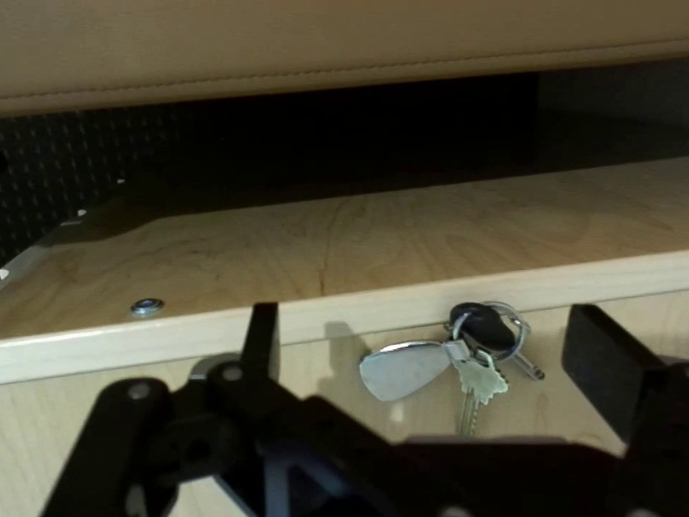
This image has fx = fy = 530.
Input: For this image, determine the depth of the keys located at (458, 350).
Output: around 21.9 cm
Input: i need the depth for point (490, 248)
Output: around 24.7 cm
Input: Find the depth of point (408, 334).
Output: around 22.2 cm
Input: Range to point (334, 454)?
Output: around 8.3 cm
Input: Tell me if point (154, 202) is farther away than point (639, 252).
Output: yes
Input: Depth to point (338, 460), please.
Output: around 8.2 cm
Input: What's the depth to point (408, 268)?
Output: around 23.1 cm
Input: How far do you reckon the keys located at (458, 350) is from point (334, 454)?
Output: around 14.4 cm
